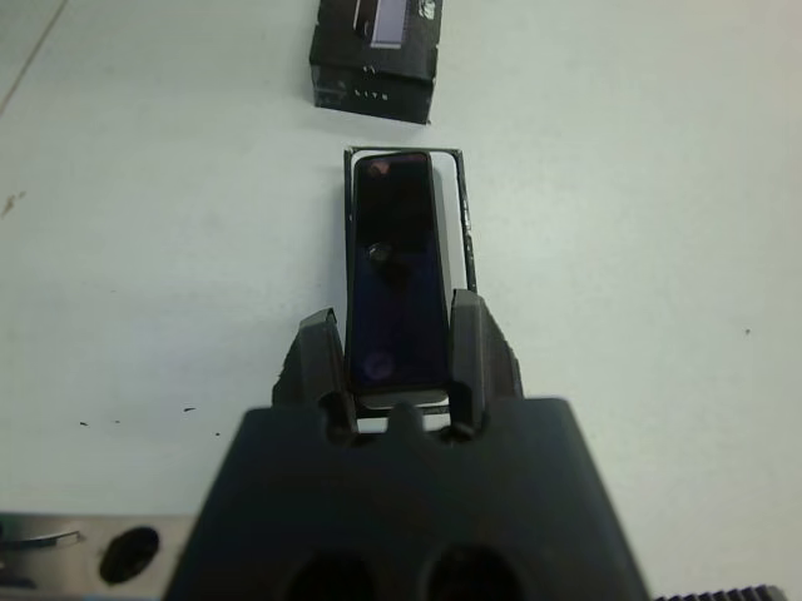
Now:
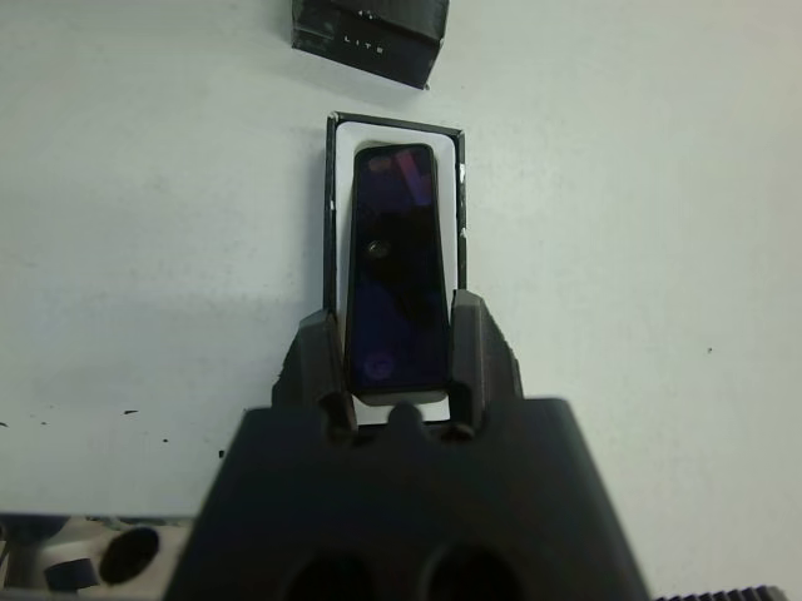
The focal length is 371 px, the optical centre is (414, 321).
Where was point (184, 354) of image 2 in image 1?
[232, 359]
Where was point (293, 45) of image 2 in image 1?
[316, 105]
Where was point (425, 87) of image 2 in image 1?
[427, 121]
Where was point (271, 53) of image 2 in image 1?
[298, 112]
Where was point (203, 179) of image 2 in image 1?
[247, 214]
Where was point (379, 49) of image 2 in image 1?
[384, 96]
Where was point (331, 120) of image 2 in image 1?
[347, 153]
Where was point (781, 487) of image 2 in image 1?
out of view
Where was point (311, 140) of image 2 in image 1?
[334, 176]
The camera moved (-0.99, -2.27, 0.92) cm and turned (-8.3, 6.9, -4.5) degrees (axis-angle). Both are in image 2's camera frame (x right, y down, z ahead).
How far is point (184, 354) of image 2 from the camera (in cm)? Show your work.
Match in image 1: (232, 359)
Lens distortion: small
Corrected for the turn = (232, 359) rotated by (8.3, -6.9, 4.5) degrees = (173, 289)
Shift in y = 289 − 354 = -65 px
Pixels from centre = 289 − 321 = -32 px
Depth = (focal length × move down − pixels from centre × move ahead) ÷ shift = (371 × (-2.27) − (-32) × 0.92) ÷ (-65) = (-842.17 − (-29.44)) ÷ (-65) = -812.73 ÷ (-65) = 12.5 cm
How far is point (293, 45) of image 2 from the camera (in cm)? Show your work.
Match in image 1: (316, 105)
Lens distortion: small
Corrected for the turn = (316, 105) rotated by (8.3, -6.9, 4.5) degrees = (275, 4)
Shift in y = 4 − 45 = -41 px
Pixels from centre = 4 − 321 = -317 px
Depth = (focal length × move down − pixels from centre × move ahead) ÷ shift = (371 × (-2.27) − (-317) × 0.92) ÷ (-41) = (-842.17 − (-291.64)) ÷ (-41) = -550.53 ÷ (-41) = 13.4 cm
